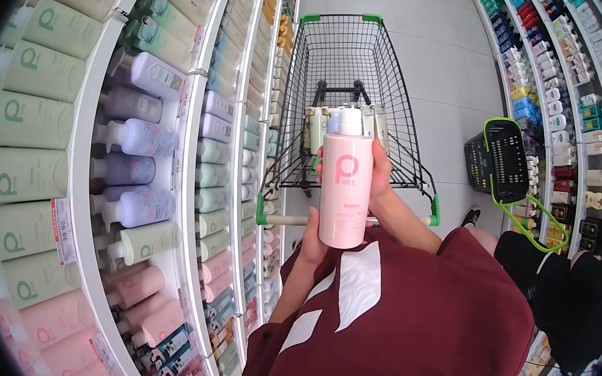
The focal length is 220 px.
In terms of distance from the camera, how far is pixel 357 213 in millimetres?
331

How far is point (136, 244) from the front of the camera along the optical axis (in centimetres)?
37.7

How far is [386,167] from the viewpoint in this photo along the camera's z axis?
0.325 meters

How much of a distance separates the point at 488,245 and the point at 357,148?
1154 mm

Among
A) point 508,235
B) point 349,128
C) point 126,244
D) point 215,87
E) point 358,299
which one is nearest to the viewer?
point 358,299

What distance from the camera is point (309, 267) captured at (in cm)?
40.9

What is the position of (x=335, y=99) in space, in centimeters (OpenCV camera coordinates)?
(17.0, -44.0, 104.2)

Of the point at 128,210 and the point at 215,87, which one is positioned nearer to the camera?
the point at 128,210

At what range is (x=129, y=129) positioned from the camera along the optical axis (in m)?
0.355

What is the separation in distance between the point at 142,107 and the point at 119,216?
0.280 m

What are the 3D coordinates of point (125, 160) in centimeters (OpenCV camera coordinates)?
(-43.2, -6.4, 42.2)

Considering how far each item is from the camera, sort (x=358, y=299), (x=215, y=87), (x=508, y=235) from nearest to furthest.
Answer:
(x=358, y=299) → (x=215, y=87) → (x=508, y=235)

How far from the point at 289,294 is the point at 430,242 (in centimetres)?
29.3

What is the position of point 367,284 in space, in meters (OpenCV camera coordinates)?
(0.086, 0.127, 0.266)

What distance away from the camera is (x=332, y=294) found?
309 millimetres

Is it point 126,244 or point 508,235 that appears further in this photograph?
point 508,235

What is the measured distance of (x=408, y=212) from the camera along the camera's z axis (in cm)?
37.5

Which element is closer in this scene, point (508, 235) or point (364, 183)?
point (364, 183)

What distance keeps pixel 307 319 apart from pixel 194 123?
51.6cm

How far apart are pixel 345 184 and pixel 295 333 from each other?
233 millimetres

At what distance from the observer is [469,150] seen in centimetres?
119.1

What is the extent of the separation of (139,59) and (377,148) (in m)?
0.511

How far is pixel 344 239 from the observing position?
13.86 inches
